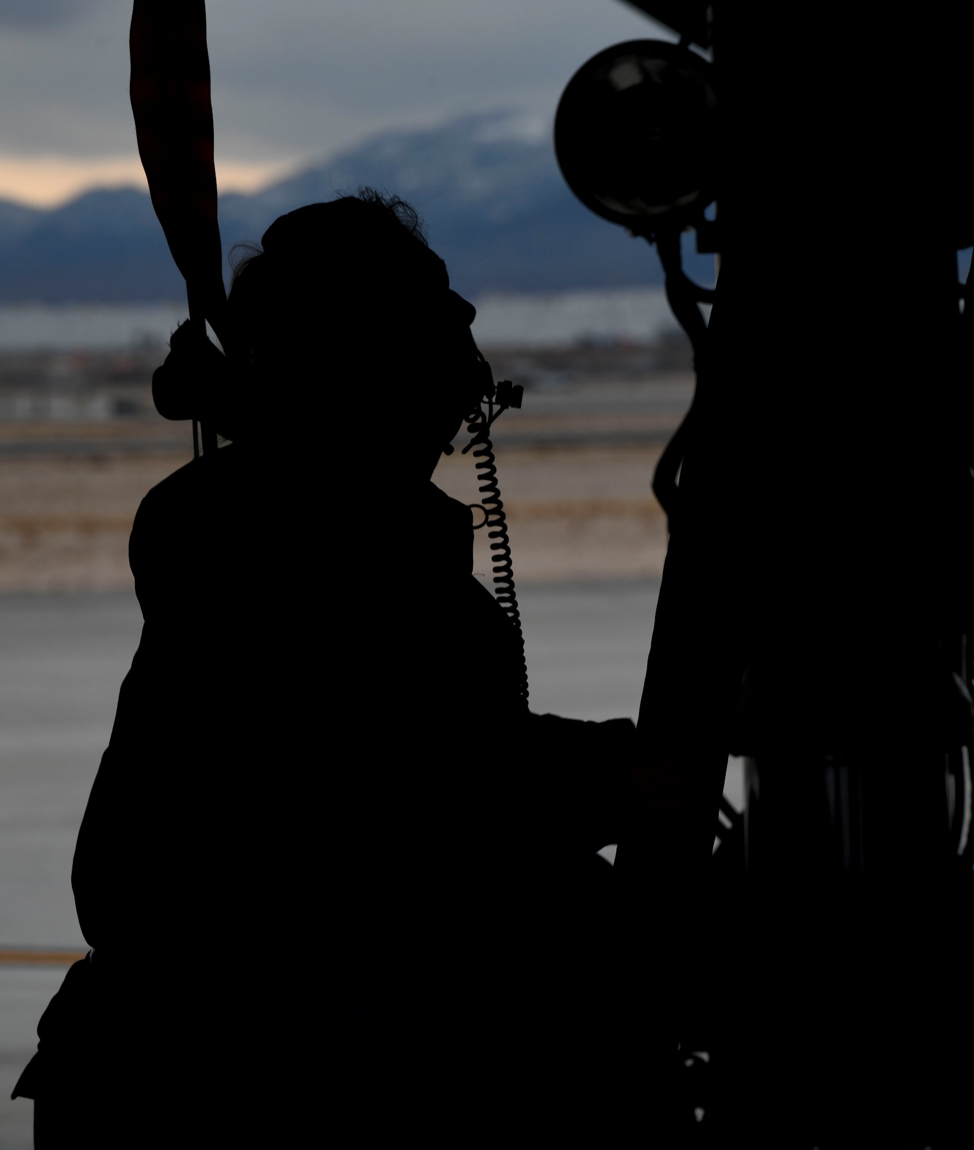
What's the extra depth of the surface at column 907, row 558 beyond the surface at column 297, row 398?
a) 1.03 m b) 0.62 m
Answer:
b
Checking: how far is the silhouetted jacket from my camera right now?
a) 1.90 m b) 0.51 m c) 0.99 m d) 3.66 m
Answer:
a
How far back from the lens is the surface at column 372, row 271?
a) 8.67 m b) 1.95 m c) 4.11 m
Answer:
b
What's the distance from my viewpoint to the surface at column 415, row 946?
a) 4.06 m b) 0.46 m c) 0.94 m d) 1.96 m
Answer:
d
